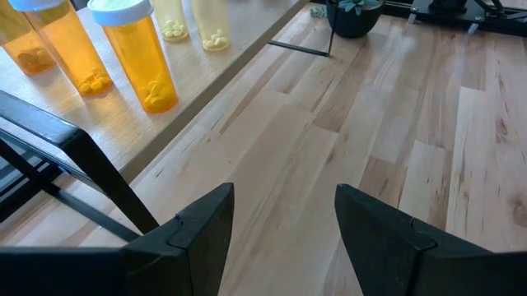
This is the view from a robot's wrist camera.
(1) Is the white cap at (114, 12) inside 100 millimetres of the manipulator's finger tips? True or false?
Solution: false
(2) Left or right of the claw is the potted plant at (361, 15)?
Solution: The lateral correction needed for the potted plant at (361, 15) is to the right.
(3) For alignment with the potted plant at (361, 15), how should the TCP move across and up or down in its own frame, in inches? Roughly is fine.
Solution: Aligning the claw with the potted plant at (361, 15) in gripper coordinates takes 6 inches to the right and 5 inches up.
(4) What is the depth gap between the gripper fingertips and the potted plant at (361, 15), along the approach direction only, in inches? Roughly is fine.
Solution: Measured along the approach axis, the fingertips are short of the potted plant at (361, 15) by 16 inches.
